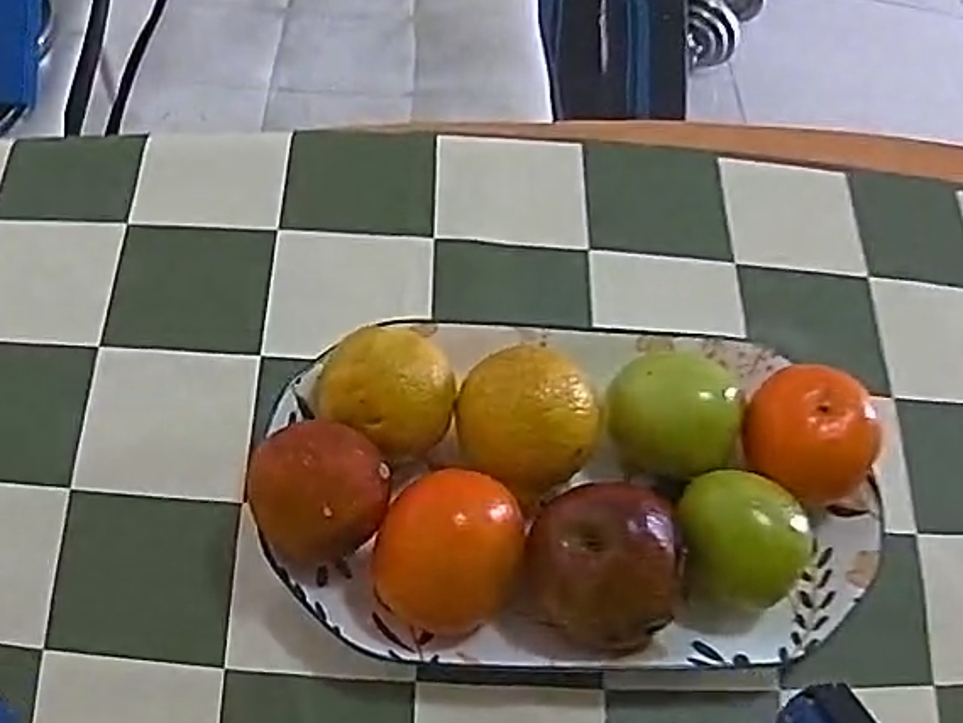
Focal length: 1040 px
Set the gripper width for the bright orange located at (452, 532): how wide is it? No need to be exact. 5 cm.
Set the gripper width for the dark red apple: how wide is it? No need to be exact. 6 cm.
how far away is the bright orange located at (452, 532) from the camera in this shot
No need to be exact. 38 cm.
